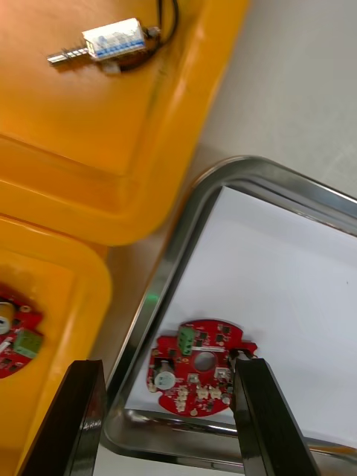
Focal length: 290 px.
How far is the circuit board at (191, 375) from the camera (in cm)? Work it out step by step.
Physical size ≈ 8.9 cm
Edge pixels: (173, 413), (218, 320)
Size in pixels = √((218 - 173)² + (413 - 320)²) = 103 px
Distance = focal length × physical size / size in pixels = 290 × 8.9 / 103 = 25.1 cm
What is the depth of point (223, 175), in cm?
16.7
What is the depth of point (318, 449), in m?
0.30
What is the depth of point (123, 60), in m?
0.16
